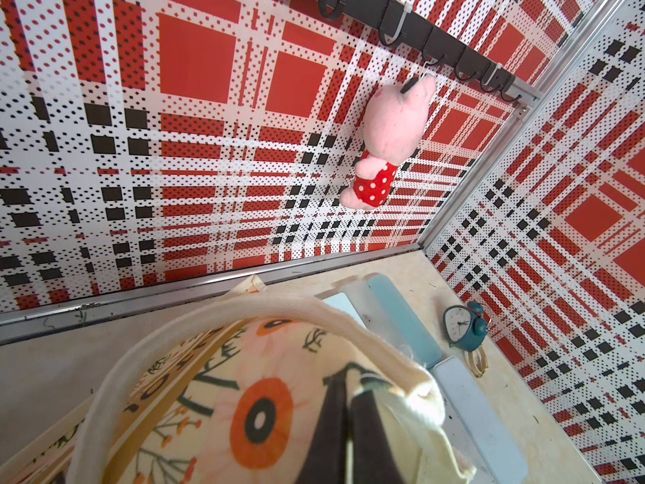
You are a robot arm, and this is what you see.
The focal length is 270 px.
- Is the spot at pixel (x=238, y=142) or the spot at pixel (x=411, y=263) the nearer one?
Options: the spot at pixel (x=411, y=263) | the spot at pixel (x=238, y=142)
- the spot at pixel (x=238, y=142)
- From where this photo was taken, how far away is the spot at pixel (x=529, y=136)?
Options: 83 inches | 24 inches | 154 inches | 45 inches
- 24 inches
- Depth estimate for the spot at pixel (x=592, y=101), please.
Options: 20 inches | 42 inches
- 20 inches
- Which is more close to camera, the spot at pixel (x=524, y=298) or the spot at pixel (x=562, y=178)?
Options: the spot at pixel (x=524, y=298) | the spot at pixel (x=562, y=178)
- the spot at pixel (x=562, y=178)
